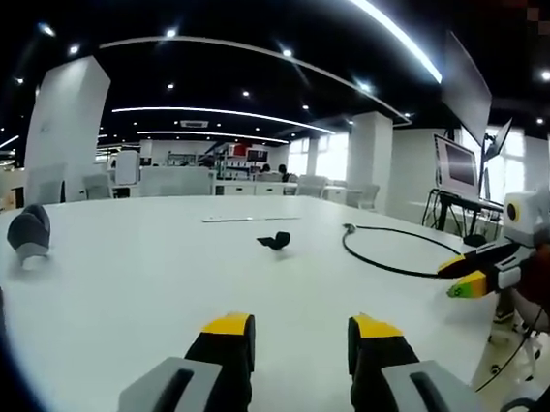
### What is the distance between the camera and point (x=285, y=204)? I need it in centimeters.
Approx. 96.1 cm.

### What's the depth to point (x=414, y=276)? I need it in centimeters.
Approx. 25.5 cm.

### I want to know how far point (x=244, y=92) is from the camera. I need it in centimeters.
Approx. 413.0 cm.

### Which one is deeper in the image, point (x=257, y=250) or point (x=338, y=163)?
Point (x=338, y=163).

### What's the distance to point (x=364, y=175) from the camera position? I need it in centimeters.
Approx. 429.5 cm.

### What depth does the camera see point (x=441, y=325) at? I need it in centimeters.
Approx. 13.3 cm.

